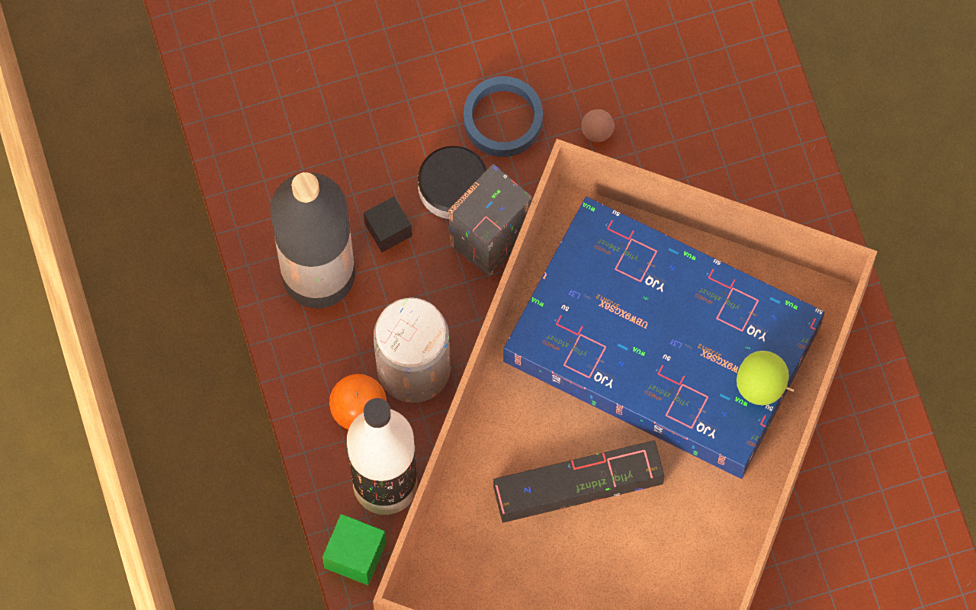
[request] Range to the bottle seen at (382, 459) in feet? A rough figure will do.
[reply] In this image, the depth of the bottle seen at (382, 459) is roughly 14 feet.
[request] Has the block seen at (354, 549) got more than 7.5 feet of space between it and the camera? True or false?
[reply] true
[request] So how far away from us is the spot at pixel (338, 551) in this picture in feet? A rough figure will do.
[reply] The picture puts the spot at pixel (338, 551) at a depth of 14 feet.
[request] Which would the camera see as farther away: the spot at pixel (208, 301) or the box seen at (578, 481)?
[reply] Between the spot at pixel (208, 301) and the box seen at (578, 481), the object deeper in the scene is the spot at pixel (208, 301).
